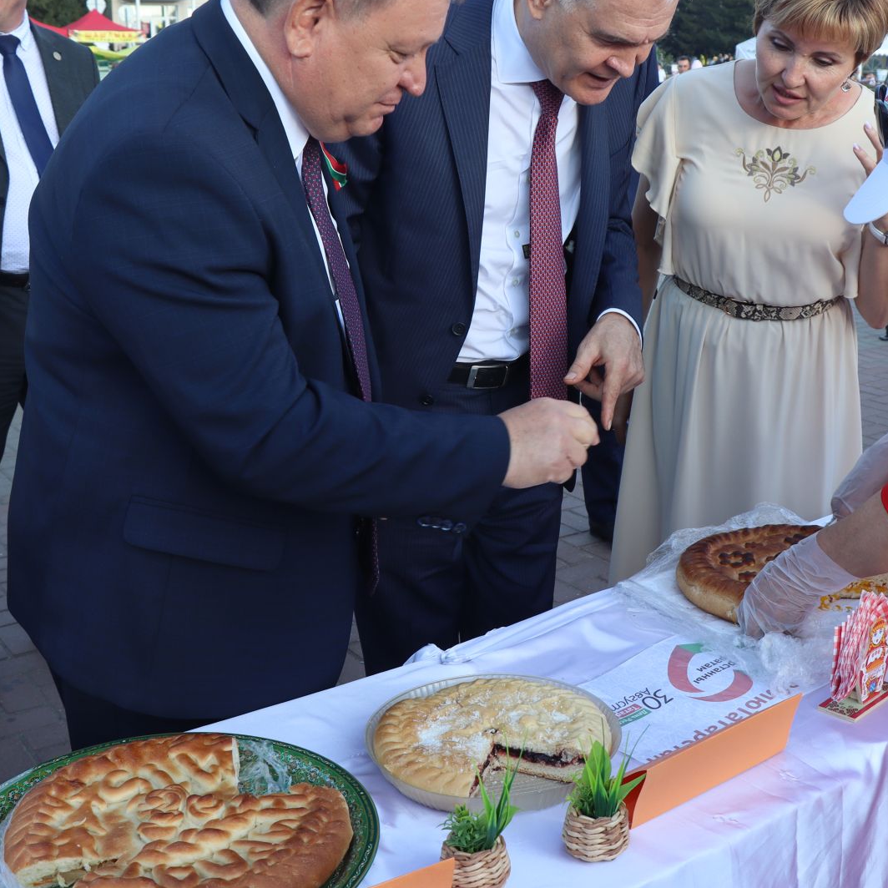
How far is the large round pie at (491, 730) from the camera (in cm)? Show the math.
Opposite edges: (372, 752), (606, 718)
Actual size ≈ 30.3 cm
Size in the image = √((606 − 372)² + (752 − 718)²) = 236 px
Focal length ≈ 1120 px
Depth = focal length × actual size ÷ size in the image = 1120 × 30.3 ÷ 236 = 143.8 cm
